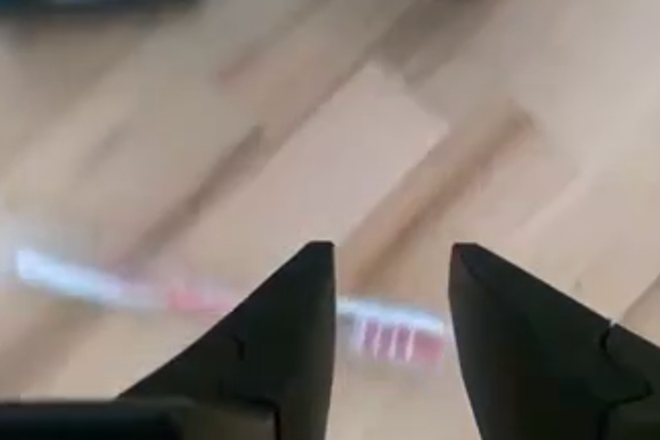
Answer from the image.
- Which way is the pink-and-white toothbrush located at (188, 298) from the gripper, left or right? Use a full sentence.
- The side of the gripper that the pink-and-white toothbrush located at (188, 298) is on is the left.
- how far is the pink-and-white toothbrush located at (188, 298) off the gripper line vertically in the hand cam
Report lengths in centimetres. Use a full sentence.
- In the eye-in-hand camera, the up/down gap between the gripper's aim and the pink-and-white toothbrush located at (188, 298) is 7.6 centimetres down.
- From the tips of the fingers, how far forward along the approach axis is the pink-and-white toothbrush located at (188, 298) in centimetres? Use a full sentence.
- Projected onto the approach axis, the distance from the fingertips to the pink-and-white toothbrush located at (188, 298) comes to 11.8 centimetres.
